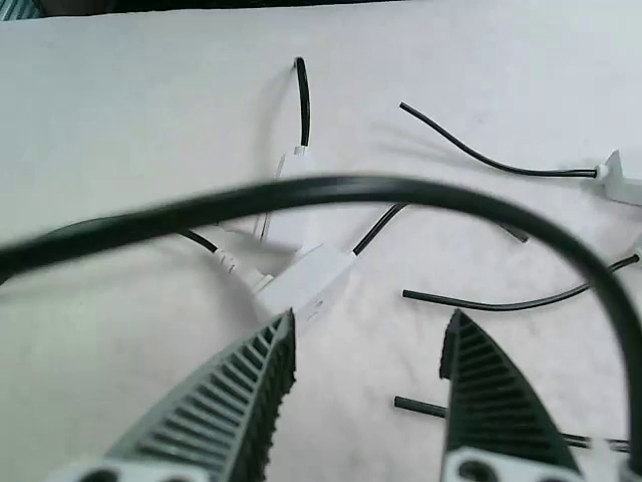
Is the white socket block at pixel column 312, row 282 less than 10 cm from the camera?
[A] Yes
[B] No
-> B
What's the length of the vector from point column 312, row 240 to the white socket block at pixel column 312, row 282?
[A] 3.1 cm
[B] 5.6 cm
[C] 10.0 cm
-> A
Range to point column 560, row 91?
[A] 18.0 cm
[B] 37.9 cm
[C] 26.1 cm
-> C
